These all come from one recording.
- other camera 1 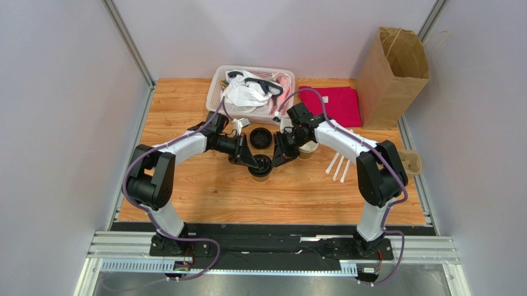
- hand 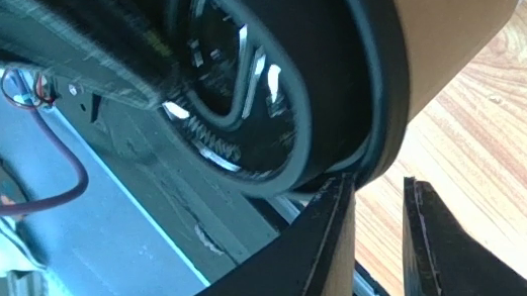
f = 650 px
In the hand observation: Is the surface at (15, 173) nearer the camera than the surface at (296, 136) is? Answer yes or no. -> No.
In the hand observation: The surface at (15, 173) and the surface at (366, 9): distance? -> 668 millimetres.
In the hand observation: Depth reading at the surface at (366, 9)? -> 123 millimetres.
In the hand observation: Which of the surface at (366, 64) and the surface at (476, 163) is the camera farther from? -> The surface at (476, 163).
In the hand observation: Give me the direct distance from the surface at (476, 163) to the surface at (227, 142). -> 123 millimetres.
